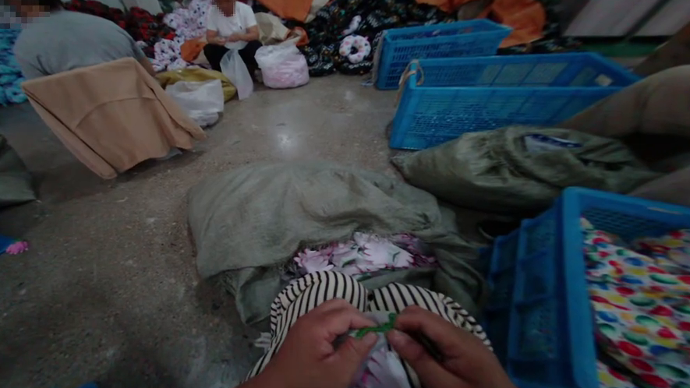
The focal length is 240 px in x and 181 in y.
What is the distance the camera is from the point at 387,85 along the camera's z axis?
198.5cm

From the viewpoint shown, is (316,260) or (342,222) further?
(342,222)

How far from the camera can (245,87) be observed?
1.819 meters

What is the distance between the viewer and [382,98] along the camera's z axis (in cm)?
191.2

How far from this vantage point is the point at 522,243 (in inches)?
28.14

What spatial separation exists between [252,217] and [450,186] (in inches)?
27.25

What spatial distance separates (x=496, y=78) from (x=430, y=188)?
91.0 cm

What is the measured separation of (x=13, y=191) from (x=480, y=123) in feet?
7.534

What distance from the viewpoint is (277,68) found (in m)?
1.829

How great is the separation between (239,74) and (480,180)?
1871 millimetres

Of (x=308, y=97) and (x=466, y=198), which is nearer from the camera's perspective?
(x=466, y=198)

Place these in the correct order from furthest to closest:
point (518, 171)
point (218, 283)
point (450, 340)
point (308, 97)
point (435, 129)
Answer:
1. point (308, 97)
2. point (435, 129)
3. point (518, 171)
4. point (218, 283)
5. point (450, 340)

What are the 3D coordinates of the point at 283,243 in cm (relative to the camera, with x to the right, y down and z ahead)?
(-17.3, 18.5, 66.4)

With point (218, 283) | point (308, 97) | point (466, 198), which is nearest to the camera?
point (218, 283)

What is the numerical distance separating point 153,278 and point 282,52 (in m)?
2.290

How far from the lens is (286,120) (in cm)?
163.2

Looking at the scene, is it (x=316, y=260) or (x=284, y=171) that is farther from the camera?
(x=284, y=171)

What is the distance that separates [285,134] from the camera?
148.0 cm

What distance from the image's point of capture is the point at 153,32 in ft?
7.699

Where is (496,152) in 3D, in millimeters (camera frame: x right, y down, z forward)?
(437, -172, 915)

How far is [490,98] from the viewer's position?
1.136m

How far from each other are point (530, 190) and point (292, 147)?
995 millimetres

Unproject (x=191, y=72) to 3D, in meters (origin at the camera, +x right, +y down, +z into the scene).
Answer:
(-1.096, -1.199, 1.466)
